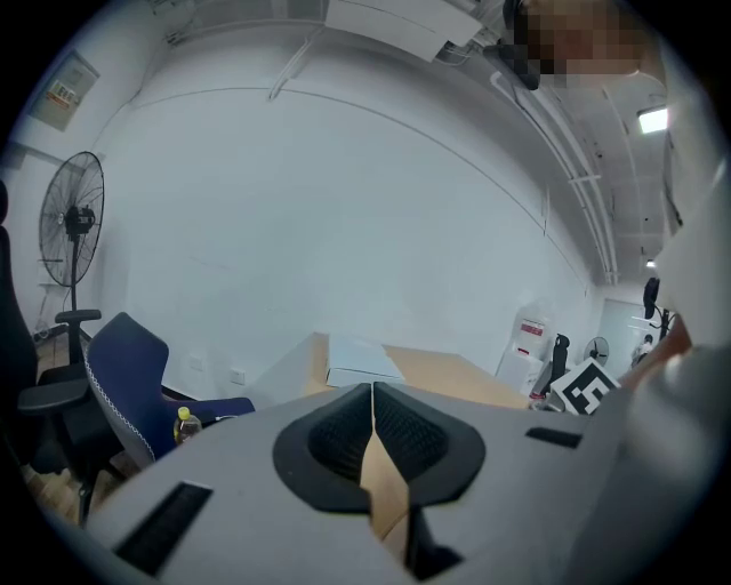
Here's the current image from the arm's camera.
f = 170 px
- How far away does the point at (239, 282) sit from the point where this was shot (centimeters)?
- about 75.9 centimeters
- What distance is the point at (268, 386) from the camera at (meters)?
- about 0.845 meters
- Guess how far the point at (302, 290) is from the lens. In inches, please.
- about 33.2 inches
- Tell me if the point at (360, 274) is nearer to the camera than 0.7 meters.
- no
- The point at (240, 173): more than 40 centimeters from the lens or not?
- yes
